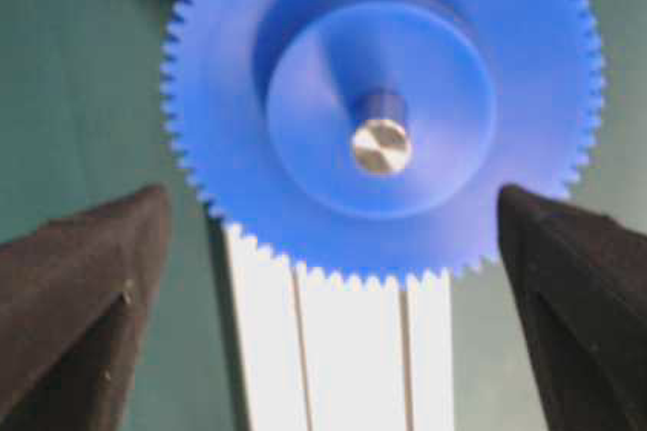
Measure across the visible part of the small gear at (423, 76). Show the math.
Real size ≈ 10.1 cm
Opposite edges: (164, 76), (601, 76)
Size in the image = 601 − 164 = 437 px
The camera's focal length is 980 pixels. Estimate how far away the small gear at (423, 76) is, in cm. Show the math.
Depth = focal length × real size ÷ size in the image = 980 × 10.1 ÷ 437 = 22.6 cm
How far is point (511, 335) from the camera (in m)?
0.316
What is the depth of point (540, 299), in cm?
14.7
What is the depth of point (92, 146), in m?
0.291
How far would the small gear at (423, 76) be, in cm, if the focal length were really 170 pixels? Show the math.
Depth = focal length × real size ÷ size in the image = 170 × 10.1 ÷ 437 = 3.9 cm
